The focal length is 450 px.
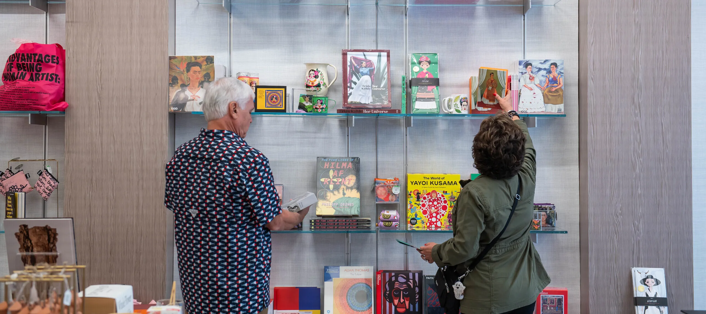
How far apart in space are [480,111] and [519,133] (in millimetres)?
935

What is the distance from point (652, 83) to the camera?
103 inches

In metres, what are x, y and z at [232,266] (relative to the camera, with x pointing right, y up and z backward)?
(-0.47, -0.43, -1.75)

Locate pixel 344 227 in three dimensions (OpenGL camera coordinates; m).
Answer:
(-0.05, -0.41, -2.63)

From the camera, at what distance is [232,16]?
2.83m

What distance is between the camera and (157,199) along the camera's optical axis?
252 cm

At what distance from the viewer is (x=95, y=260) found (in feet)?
8.25

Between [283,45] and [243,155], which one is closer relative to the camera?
[243,155]

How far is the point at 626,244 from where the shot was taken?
2588mm

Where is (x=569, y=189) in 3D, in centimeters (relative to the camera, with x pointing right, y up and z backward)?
(134, -20, -278)

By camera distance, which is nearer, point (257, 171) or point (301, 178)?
point (257, 171)

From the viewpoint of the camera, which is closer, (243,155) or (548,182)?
(243,155)

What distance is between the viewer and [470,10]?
112 inches

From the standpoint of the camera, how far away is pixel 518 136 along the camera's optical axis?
68.9 inches

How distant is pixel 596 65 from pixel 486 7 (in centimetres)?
75

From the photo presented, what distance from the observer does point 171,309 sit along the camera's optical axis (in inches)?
50.1

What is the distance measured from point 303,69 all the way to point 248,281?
149cm

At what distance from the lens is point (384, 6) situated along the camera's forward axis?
285cm

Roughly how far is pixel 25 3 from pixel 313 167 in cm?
208

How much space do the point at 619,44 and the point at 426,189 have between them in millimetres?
1397

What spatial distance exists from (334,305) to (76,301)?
5.66 ft
